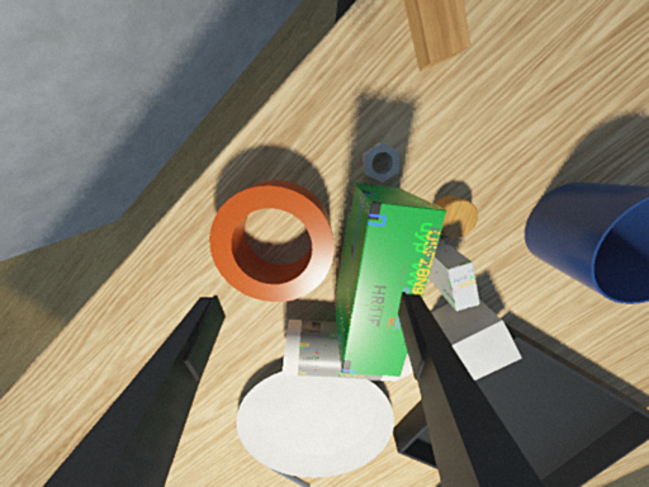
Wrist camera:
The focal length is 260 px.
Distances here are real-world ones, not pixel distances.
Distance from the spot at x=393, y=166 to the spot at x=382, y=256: 11.0 cm
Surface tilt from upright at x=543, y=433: 90 degrees
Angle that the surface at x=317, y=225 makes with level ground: 0 degrees
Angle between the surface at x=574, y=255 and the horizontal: 87 degrees
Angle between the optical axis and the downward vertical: 20 degrees
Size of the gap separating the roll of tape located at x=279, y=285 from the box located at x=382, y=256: 1.4 cm
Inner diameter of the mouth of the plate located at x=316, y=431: 21.6 cm
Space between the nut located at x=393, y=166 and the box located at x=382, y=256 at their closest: 0.5 cm
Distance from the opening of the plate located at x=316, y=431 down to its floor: 1.6 cm
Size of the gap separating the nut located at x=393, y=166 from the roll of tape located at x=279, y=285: 5.3 cm
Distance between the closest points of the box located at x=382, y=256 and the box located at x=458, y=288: 3.5 cm
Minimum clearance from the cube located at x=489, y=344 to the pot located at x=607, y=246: 7.5 cm
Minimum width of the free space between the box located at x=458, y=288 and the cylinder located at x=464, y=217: 0.7 cm
